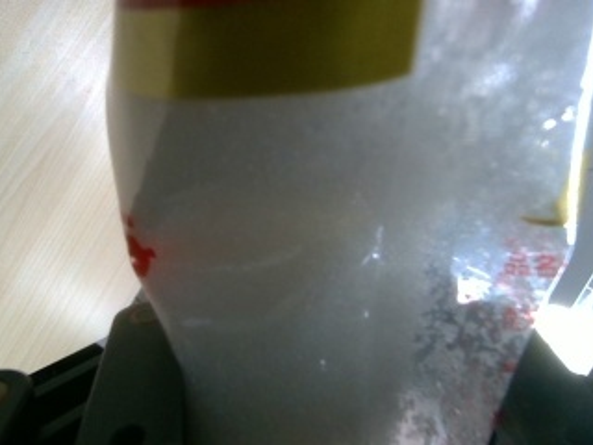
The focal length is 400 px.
Report the depth value at pixel (86, 214). Tell me briefly.
From the lens, pixel (86, 214) is about 35 centimeters away.
Where along the depth axis is pixel (45, 108), counting from the camera? Tell me briefly.
The range from the camera to pixel (45, 108) is 23 centimeters.
Depth of pixel (8, 330) from the viewer? Tell me briefly.
The camera is separated from pixel (8, 330) by 34 centimeters.
I'd like the distance from the camera to pixel (34, 251). Tell me briefly.
The range from the camera to pixel (34, 251) is 31 centimeters.
Tell me how much more distant pixel (106, 180) is than pixel (62, 80). Tell me briefly.
Taking pixel (62, 80) as the reference, pixel (106, 180) is farther away by 12 centimeters.
Depth to pixel (4, 160), please. Tell me briefly.
In this image, the depth of pixel (4, 160) is roughly 22 centimeters.
